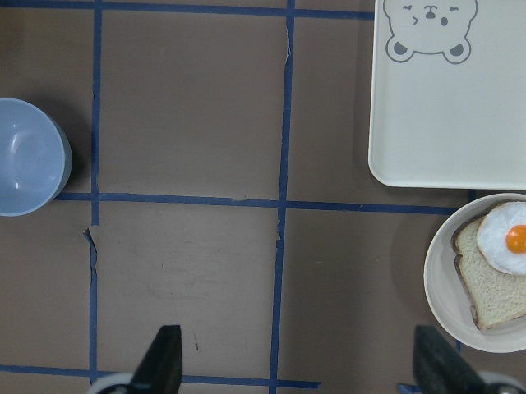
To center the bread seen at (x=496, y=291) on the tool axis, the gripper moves 27.2 cm right and 9.4 cm down.
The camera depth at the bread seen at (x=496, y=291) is 47.3 cm.
